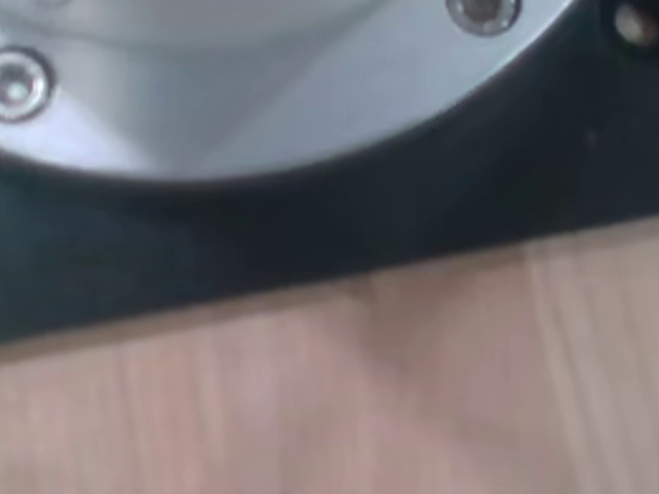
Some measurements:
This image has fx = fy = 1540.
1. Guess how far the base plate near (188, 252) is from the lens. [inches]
7.1
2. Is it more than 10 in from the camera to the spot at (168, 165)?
No
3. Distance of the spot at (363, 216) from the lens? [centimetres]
18.2
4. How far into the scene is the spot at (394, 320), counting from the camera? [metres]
0.185
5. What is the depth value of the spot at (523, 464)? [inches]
7.2
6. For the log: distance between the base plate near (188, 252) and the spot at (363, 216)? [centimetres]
2.1
